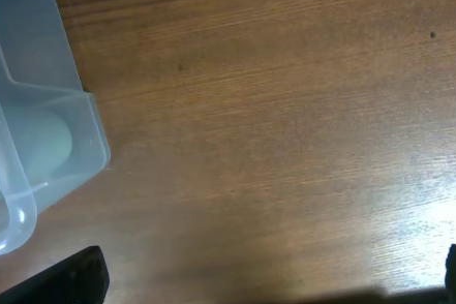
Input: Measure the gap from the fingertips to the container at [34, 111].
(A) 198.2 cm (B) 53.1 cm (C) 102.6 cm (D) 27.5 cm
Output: (D) 27.5 cm
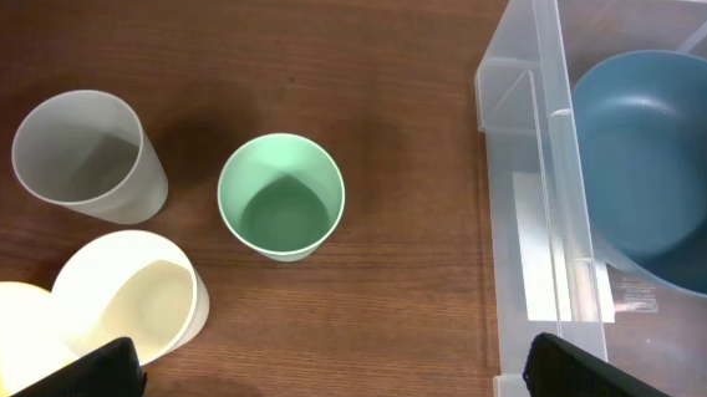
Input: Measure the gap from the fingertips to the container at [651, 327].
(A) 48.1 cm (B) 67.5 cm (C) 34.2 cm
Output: (C) 34.2 cm
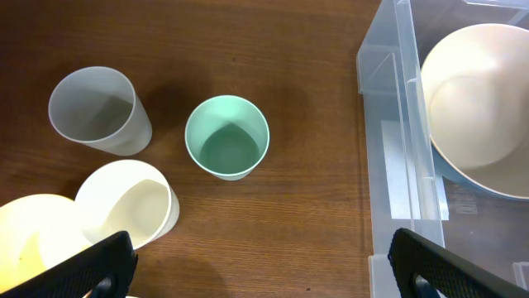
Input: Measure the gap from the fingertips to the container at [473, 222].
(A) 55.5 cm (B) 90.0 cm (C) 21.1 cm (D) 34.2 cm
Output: (D) 34.2 cm
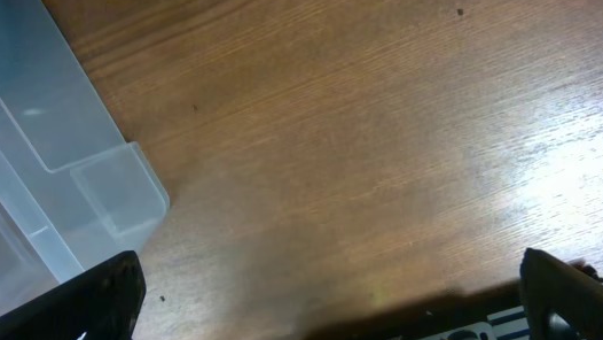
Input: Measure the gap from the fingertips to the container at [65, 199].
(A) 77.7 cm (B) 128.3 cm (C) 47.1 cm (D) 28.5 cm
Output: (D) 28.5 cm
